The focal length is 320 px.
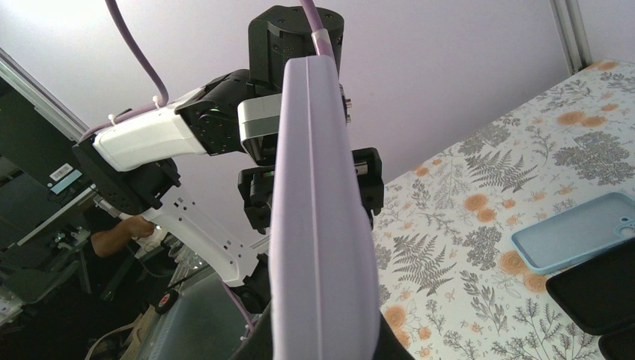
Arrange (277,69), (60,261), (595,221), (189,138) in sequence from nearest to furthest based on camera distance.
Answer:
(277,69), (189,138), (595,221), (60,261)

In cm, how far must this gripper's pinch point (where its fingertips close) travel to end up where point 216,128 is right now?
23.9

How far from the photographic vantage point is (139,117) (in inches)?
14.29

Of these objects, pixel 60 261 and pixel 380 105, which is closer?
pixel 380 105

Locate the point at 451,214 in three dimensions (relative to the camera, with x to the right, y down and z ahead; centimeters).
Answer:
(24.3, 5.8, 58.7)

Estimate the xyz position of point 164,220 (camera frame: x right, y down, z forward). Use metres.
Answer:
(-0.230, 0.056, 0.477)

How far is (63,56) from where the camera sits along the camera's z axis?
677 millimetres

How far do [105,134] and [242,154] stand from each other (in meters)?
0.425

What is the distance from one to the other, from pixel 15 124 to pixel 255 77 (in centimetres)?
88.4

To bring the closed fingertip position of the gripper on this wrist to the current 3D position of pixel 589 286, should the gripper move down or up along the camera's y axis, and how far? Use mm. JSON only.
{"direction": "down", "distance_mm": 86}

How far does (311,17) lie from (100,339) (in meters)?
1.513

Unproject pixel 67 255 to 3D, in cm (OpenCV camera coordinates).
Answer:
(-250.2, 71.8, 316.0)

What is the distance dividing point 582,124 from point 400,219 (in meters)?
0.361

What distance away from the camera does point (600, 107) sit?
565 millimetres

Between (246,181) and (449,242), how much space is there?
43.0cm

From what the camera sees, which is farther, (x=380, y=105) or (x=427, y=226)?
(x=380, y=105)

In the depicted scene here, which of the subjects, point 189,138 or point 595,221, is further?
point 595,221

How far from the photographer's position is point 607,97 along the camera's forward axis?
573mm

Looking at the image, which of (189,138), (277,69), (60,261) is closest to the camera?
(277,69)

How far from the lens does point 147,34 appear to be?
0.661 meters

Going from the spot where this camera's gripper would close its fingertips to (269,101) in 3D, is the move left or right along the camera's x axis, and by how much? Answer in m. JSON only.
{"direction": "left", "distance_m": 0.028}

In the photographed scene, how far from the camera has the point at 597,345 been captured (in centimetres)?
33.4

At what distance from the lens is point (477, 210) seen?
56.1 cm

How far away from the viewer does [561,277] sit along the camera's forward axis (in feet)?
1.285

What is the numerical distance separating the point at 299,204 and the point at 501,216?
545mm

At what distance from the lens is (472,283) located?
465mm

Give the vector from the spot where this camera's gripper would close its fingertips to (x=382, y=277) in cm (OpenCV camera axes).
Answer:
(11.2, 13.6, 48.0)
